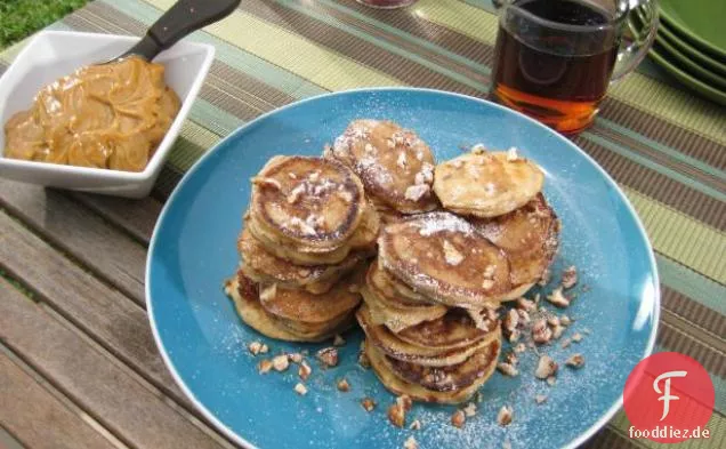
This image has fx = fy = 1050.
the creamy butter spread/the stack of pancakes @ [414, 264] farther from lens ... the creamy butter spread
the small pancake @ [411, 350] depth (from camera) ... 20.9 inches
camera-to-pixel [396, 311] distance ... 20.6 inches
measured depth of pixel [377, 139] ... 23.3 inches
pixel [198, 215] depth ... 24.2 inches
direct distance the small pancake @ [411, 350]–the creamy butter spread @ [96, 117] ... 9.9 inches
